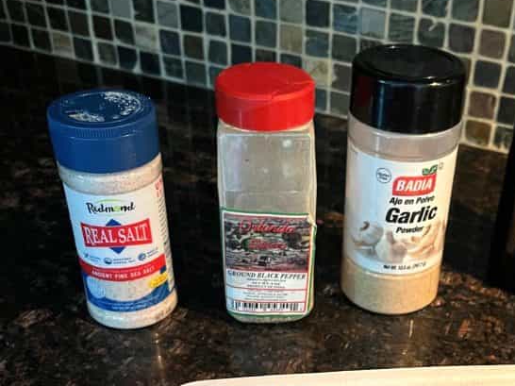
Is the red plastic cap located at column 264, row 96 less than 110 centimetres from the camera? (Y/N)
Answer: Y
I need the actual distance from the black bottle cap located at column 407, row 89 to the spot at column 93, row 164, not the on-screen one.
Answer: 18.0 centimetres
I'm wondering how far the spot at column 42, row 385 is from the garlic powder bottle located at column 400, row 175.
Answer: 24.2 centimetres
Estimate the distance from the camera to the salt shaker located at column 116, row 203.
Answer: 61.1 centimetres
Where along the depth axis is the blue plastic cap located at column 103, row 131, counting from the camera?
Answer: 58.8 centimetres
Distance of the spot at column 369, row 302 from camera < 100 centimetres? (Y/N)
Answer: Y
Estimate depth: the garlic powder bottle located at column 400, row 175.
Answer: 62.5 centimetres
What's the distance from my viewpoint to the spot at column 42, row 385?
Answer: 62.3 centimetres
